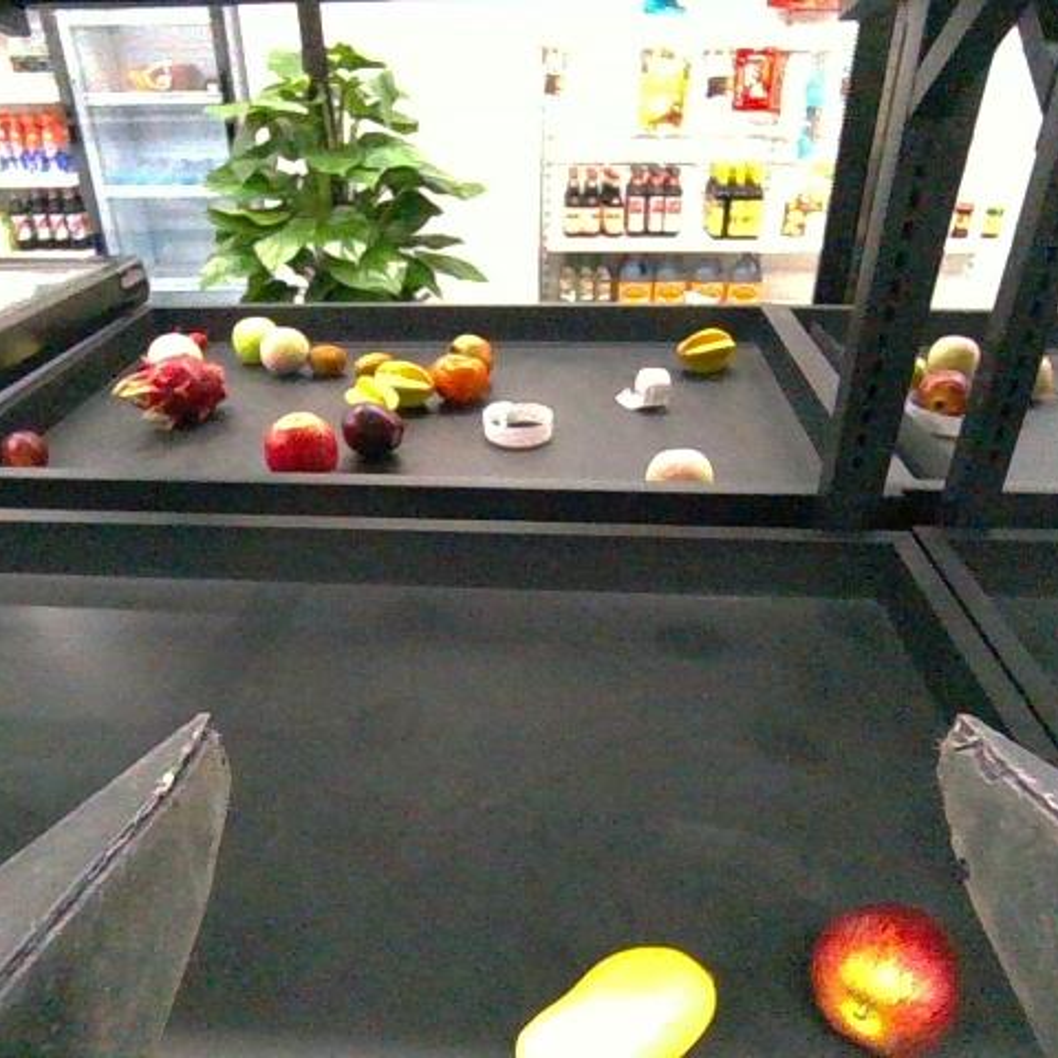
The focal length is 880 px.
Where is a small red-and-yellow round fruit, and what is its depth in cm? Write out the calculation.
Pixel: (882, 975)
Opposite edges: (812, 980), (957, 980)
Apparent size = 957 - 812 = 145 px
True size: about 7.7 cm
Depth = focal length * true size / apparent size = 880 * 7.7 / 145 = 46.7 cm
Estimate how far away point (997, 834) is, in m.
0.089
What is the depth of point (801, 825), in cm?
64.7
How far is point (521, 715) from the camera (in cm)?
75.3
